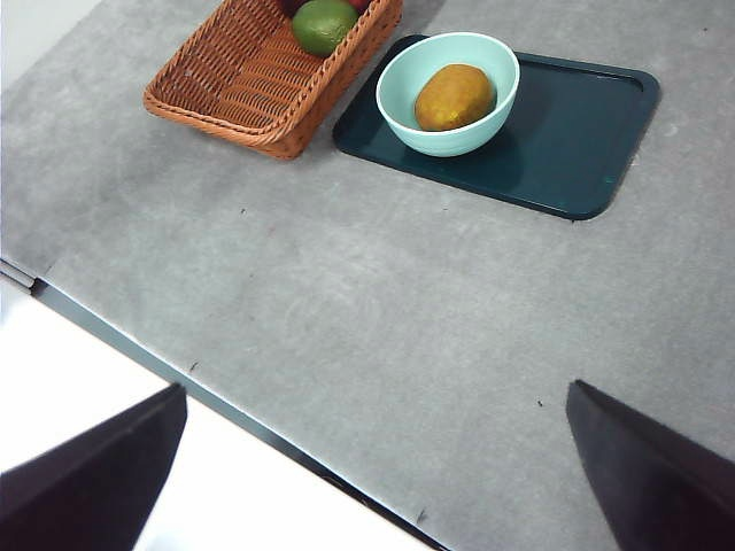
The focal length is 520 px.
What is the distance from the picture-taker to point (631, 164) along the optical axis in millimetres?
420

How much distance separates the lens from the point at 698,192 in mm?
394

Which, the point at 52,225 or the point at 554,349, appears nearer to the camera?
the point at 554,349

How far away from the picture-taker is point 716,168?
15.75 inches

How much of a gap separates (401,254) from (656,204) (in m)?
0.199

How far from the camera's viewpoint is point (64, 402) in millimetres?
442

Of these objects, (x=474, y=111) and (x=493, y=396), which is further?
(x=474, y=111)

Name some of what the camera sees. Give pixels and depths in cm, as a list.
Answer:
- small oval brownish-orange fruit (455, 95): 43.8 cm
- grey-brown table (345, 300): 42.4 cm
- dark rectangular plate (573, 137): 44.3 cm
- green fruit (323, 23): 51.8 cm
- woven wicker basket (257, 86): 57.1 cm

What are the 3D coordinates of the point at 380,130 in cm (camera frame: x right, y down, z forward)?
(0.4, -14.0, 50.5)

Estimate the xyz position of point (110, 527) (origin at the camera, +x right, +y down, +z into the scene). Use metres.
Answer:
(-0.048, 0.046, 0.095)

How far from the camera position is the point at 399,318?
0.404m

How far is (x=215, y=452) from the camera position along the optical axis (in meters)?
0.388

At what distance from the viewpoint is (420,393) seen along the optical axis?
371 mm

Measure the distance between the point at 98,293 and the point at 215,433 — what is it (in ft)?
0.654

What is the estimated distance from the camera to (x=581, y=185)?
418mm

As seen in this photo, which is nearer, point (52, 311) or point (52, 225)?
point (52, 311)

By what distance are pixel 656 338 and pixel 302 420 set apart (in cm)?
25.4

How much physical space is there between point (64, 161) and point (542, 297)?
554 millimetres
